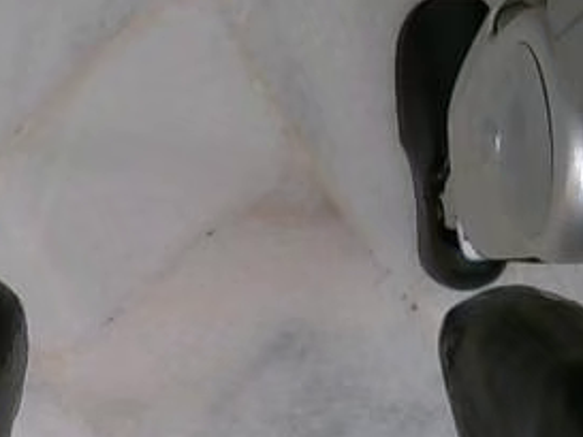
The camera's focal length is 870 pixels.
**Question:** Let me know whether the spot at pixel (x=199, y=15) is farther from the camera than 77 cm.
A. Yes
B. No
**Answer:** B

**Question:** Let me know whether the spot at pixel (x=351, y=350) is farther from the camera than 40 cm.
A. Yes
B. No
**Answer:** A

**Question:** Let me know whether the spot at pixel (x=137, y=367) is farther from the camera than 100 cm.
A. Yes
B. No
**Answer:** B

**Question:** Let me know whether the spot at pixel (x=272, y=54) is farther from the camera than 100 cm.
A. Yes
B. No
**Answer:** B

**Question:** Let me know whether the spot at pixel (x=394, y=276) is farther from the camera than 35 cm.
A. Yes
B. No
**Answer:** A

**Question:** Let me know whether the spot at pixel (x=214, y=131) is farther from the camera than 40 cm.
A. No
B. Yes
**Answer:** B

